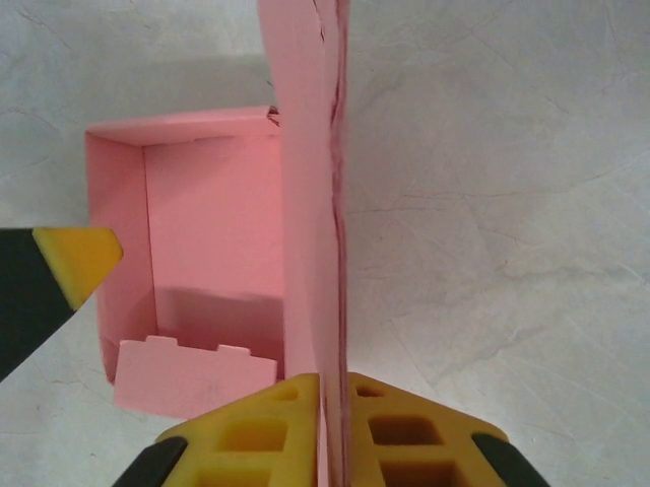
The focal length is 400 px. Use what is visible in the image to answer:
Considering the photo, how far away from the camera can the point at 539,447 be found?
0.203 meters

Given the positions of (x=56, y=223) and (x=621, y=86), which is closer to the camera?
(x=621, y=86)

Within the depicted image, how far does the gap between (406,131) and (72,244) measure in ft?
0.521

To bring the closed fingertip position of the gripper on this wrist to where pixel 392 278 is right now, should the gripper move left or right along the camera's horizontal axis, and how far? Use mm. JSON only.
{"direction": "right", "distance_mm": 37}

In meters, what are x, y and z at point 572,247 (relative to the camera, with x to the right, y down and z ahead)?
(0.118, 0.001, 0.186)

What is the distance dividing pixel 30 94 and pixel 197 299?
186mm

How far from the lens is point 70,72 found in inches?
10.24

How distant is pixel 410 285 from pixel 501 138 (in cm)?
8.5

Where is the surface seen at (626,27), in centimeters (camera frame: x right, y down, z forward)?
(12.9, -9.2, 16.8)

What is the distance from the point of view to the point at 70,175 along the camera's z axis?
0.894 ft

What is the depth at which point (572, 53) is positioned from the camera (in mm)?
175

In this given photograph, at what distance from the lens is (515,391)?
20.3cm

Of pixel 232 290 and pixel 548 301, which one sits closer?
pixel 548 301

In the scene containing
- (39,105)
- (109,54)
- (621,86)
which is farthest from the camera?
(39,105)

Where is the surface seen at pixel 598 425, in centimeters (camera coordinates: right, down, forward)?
(13.6, 8.8, 19.3)

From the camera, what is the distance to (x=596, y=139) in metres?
0.177

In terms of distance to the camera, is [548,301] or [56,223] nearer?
[548,301]

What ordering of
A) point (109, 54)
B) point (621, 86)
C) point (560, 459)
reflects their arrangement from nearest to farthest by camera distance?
point (621, 86) < point (560, 459) < point (109, 54)

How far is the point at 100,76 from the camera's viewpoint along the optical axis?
0.831ft

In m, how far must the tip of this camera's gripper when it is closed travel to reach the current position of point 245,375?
0.135

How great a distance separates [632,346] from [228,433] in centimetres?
19.9

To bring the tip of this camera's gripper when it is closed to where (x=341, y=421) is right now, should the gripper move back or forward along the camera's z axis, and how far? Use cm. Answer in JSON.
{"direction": "back", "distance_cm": 2.6}

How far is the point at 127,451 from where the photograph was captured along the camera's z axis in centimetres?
29.3

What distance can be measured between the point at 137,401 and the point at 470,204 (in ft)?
0.704

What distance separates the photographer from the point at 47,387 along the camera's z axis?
31.0cm

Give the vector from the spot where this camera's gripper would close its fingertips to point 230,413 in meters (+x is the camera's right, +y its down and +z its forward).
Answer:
(-0.018, -0.005, -0.022)

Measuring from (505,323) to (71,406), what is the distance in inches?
12.41
